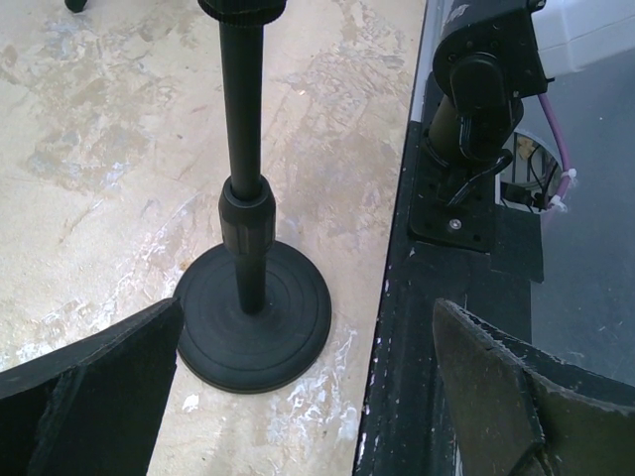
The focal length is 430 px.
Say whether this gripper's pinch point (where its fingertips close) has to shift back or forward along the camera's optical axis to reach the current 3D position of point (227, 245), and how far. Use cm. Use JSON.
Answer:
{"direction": "forward", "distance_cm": 4.9}

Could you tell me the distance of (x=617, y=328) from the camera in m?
0.315

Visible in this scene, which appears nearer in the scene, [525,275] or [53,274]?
[53,274]

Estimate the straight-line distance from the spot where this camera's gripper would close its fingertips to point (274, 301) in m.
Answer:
0.143

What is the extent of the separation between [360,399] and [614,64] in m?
0.481

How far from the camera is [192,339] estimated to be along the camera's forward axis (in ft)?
0.899

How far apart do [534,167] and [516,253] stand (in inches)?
4.02

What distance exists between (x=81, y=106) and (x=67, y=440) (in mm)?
365

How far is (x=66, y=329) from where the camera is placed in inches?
11.12

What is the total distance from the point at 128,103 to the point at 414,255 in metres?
0.282

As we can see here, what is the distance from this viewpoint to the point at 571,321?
31.4cm

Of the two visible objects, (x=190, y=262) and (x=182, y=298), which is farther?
(x=190, y=262)

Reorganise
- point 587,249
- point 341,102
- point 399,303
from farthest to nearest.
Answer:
point 341,102, point 587,249, point 399,303

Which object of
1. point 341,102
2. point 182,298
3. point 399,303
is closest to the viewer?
point 182,298

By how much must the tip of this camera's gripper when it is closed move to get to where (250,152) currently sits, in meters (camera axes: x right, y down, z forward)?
(-0.020, -0.056, 0.002)

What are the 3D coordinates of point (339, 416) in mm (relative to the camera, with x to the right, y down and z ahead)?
(14, 115, 273)

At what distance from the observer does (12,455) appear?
2.72 inches

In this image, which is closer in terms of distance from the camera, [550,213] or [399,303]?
[399,303]

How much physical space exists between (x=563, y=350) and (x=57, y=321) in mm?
352

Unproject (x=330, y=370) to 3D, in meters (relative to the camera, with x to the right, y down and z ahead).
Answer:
(0.009, 0.089, 0.287)

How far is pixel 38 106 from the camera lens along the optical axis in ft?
1.213

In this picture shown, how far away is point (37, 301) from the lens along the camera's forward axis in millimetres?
289

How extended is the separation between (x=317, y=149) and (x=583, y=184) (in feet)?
0.813

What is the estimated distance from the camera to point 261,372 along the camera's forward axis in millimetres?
268

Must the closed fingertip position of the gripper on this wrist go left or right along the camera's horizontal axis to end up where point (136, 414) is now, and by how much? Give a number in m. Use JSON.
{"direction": "left", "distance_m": 0.044}

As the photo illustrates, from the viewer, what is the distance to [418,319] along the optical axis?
307mm

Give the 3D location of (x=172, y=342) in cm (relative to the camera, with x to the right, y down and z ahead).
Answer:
(-4.7, 3.4, 13.9)
